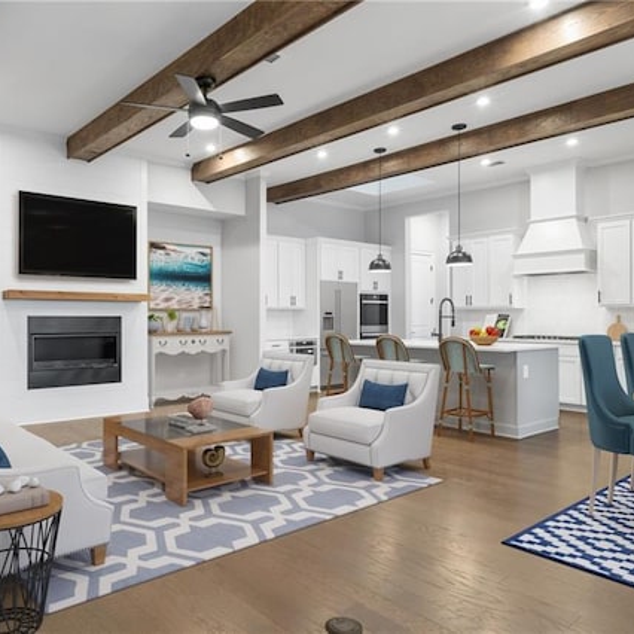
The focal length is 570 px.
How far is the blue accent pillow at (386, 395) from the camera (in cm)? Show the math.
Opposite edges: (360, 393), (406, 397)
Real size: about 36.8 cm
Apparent size = sqrt((406 - 360)^2 + (397 - 393)^2) = 46 px
Depth = focal length * real size / apparent size = 570 * 36.8 / 46 = 456.0 cm
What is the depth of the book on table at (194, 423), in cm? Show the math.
Opposite edges: (169, 416), (213, 430)
Real size: about 34.2 cm
Apparent size = sqrt((213 - 169)^2 + (430 - 416)^2) = 46 px
Depth = focal length * real size / apparent size = 570 * 34.2 / 46 = 423.8 cm
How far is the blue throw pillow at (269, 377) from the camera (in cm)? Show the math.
Opposite edges: (254, 379), (288, 379)
Real size: about 33.4 cm
Apparent size = 288 - 254 = 34 px
Depth = focal length * real size / apparent size = 570 * 33.4 / 34 = 559.9 cm
